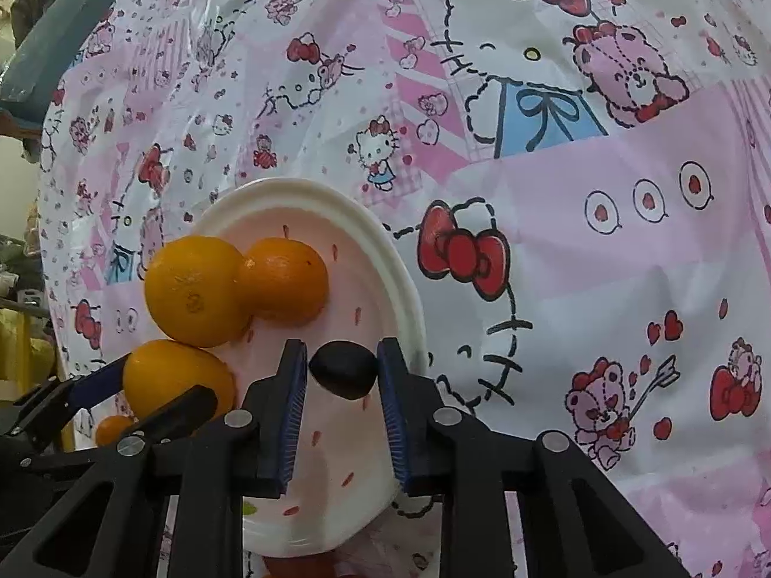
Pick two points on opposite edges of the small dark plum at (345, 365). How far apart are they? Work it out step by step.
Physical span ≈ 1.9 cm
Edge pixels: (330, 392), (358, 344)
Apparent span = √((358 − 330)² + (392 − 344)²) = 56 px
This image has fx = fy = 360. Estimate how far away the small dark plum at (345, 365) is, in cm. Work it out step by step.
Distance from the camera = focal length × physical span / apparent span = 360 × 1.9 / 56 = 12.2 cm
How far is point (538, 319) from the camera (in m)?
0.111
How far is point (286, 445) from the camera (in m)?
0.073
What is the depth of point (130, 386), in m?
0.166
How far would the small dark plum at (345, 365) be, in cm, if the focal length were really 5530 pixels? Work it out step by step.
Distance from the camera = focal length × physical span / apparent span = 5530 × 1.9 / 56 = 187.6 cm
